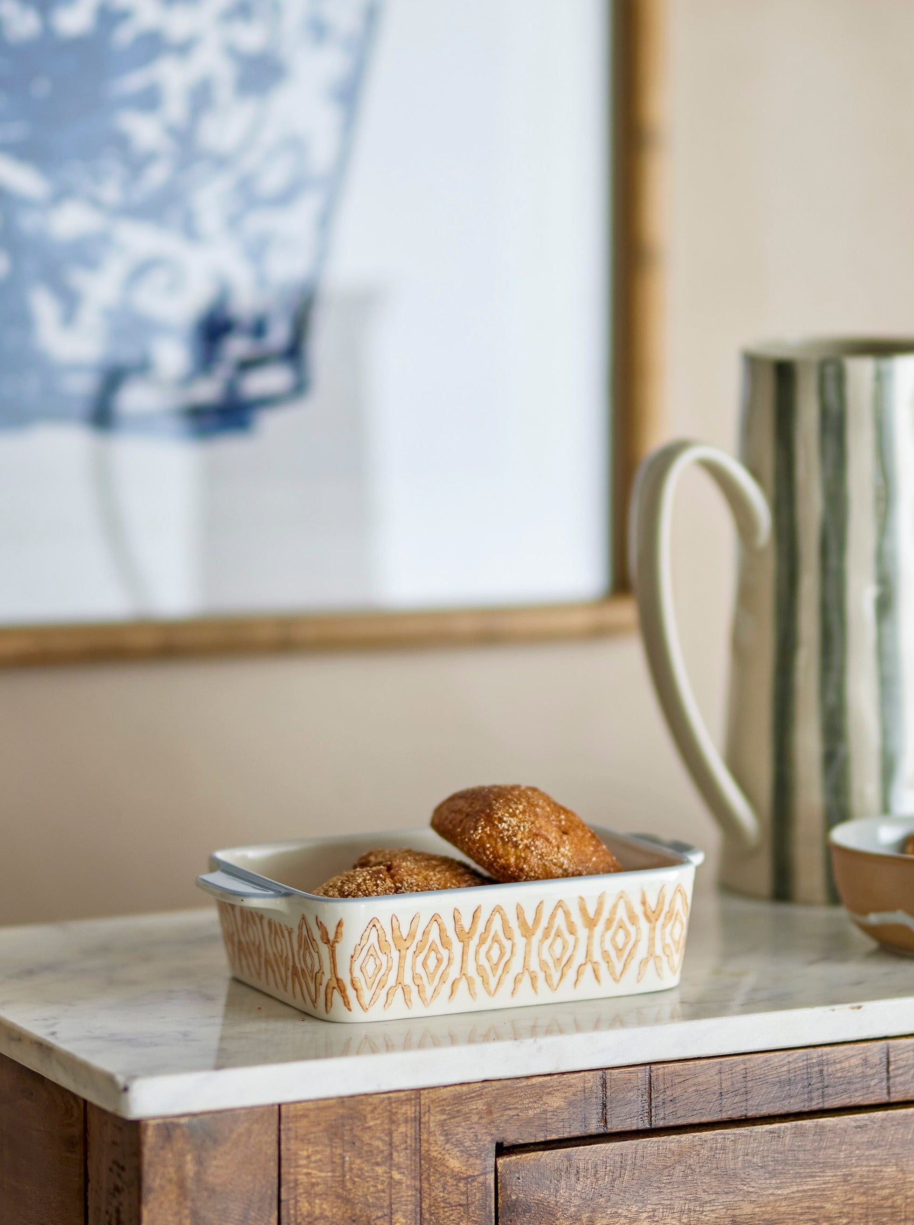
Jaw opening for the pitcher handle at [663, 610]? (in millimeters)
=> 87 mm
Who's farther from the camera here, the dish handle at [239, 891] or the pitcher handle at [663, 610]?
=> The pitcher handle
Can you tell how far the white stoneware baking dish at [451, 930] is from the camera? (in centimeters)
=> 122.2 cm
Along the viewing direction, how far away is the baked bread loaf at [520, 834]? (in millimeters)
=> 1265 mm
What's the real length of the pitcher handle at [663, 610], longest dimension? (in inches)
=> 9.1 in
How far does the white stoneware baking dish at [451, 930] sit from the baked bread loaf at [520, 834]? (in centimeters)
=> 7.1 cm
